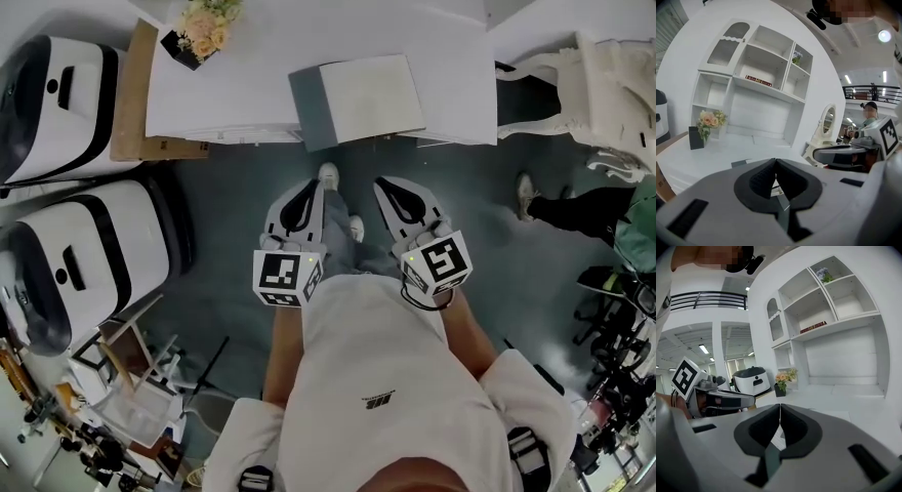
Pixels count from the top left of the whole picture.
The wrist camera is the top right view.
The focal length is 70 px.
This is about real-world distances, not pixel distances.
Judging from the image, how far is the point at 835,156 from the point at 768,156? Roughly is fine.
=> About 47 cm, straight-line.
Please tell me the depth of the point at 813,79 as seen from the camera. Roughly is fine.
=> 101 cm from the camera.
For this image, determine the depth of the point at 809,63. Roughly is fine.
=> The depth is 72 cm.
which one closer to camera, the point at 768,156 or the point at 795,170?
=> The point at 795,170 sits closer.
Of the two, the point at 835,156 and the point at 760,78, which one is farther back?
=> The point at 760,78, it's more distant.
How far is the point at 722,102 from me, looking through this camera? Roughly is fine.
=> 61 cm from the camera.
So how far is the point at 795,170 from the point at 722,102? Roughly is fine.
=> Roughly 84 cm.
How far do you reckon the point at 809,63 is from the point at 760,78? Roughly is fine.
=> 63 cm or so.
